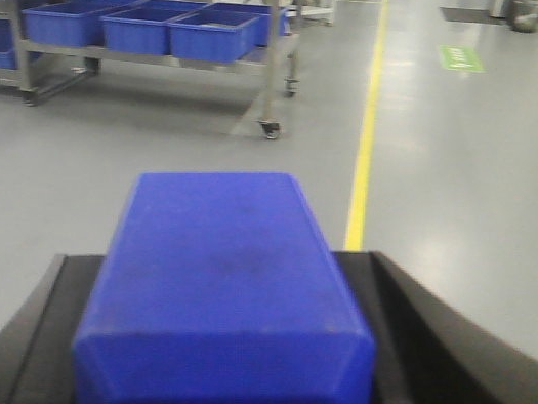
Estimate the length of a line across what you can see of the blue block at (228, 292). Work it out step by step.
True size ≈ 4.1 cm
Endpoints: (92, 292), (350, 292)
Size in the image = 350 − 92 = 258 px
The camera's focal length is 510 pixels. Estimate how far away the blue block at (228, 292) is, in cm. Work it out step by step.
Depth = focal length × true size / size in the image = 510 × 4.1 / 258 = 8.1 cm
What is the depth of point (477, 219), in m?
1.878
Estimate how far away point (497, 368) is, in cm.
7.0
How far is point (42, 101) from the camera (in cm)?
294.2
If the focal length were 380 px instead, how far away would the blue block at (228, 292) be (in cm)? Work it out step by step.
Depth = focal length × true size / size in the image = 380 × 4.1 / 258 = 6.0 cm
